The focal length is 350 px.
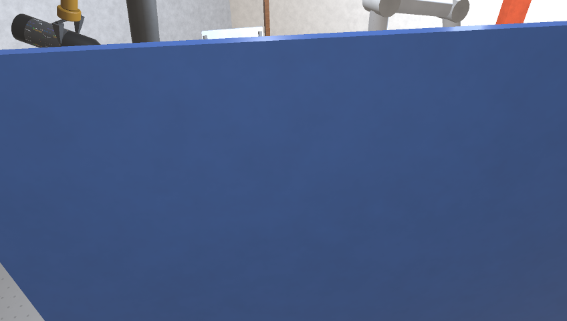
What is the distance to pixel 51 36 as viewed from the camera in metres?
1.122

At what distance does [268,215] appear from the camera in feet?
1.981

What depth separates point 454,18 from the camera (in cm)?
108.5

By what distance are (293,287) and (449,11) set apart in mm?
936

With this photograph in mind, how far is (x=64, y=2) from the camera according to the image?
107.7 centimetres

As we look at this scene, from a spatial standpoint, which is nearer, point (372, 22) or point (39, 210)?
point (39, 210)

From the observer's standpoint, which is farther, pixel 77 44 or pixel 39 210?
pixel 77 44

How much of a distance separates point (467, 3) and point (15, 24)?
1.419m

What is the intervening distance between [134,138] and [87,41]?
86.1 centimetres

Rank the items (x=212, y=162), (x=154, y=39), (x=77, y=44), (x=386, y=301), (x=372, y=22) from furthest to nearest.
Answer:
(x=77, y=44), (x=154, y=39), (x=372, y=22), (x=386, y=301), (x=212, y=162)

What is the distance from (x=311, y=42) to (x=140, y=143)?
0.274m

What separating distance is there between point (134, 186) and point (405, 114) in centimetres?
42.5

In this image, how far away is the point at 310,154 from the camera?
0.539 m

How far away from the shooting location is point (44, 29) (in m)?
1.121

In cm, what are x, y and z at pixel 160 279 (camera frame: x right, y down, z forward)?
(-23.6, 22.8, 67.1)

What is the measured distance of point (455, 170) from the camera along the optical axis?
59.1cm

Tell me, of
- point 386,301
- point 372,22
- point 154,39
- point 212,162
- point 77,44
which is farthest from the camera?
point 77,44

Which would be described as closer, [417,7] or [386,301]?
[386,301]

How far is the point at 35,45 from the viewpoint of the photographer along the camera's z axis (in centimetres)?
114.6

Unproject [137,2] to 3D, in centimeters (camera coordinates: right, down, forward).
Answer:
(-39.6, -42.8, 94.6)

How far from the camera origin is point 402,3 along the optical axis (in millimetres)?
953

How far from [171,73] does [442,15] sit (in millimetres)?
955

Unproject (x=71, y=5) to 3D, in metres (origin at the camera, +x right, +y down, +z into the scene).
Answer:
(-0.659, -0.482, 1.088)
